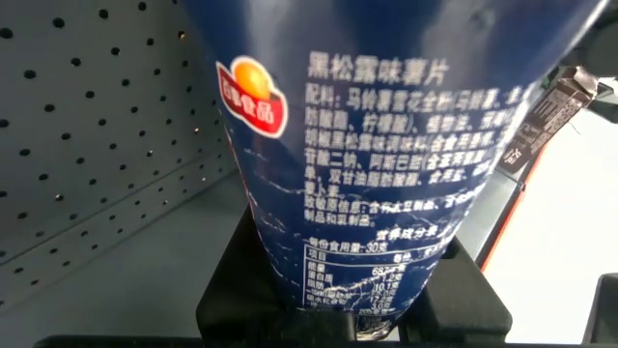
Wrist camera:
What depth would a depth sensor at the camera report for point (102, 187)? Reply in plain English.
From the lens, point (102, 187) is about 26.4 cm away.
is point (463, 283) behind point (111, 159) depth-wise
No
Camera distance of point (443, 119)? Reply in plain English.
Looking through the camera, point (443, 119) is about 3.7 cm away.
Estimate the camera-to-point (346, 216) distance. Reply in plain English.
The distance between the lens and point (346, 216) is 4.8 cm.
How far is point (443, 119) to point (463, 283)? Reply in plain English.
Between point (443, 119) and point (463, 283), the distance is 5.1 cm.
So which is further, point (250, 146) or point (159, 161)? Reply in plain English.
Between point (250, 146) and point (159, 161), the one lying at greater depth is point (159, 161).
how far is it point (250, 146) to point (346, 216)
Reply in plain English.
The straight-line distance between point (250, 146) and point (346, 216) is 1.8 cm.
